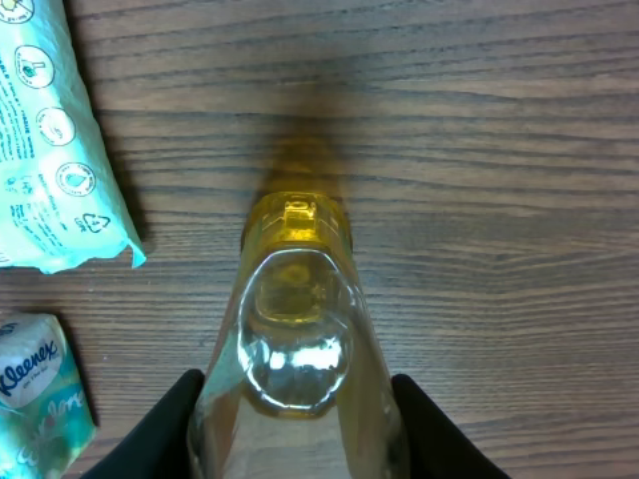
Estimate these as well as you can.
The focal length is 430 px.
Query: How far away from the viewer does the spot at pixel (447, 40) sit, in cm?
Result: 15.9 centimeters.
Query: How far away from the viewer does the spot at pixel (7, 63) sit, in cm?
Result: 13.6 centimeters.
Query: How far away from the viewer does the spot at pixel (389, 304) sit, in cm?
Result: 19.8 centimeters.
